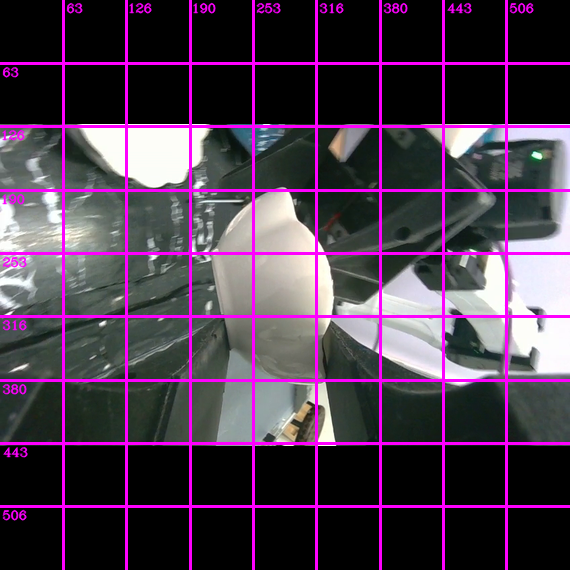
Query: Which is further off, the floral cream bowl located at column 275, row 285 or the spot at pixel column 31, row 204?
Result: The spot at pixel column 31, row 204
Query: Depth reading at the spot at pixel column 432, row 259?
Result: 283 mm
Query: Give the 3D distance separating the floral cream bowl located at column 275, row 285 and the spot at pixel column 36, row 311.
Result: 262 mm
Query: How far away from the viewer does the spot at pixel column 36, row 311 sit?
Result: 257 mm
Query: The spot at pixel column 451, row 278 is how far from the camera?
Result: 286 mm
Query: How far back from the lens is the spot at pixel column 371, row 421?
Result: 65 mm
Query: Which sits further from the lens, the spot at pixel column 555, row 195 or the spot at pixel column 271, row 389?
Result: The spot at pixel column 271, row 389
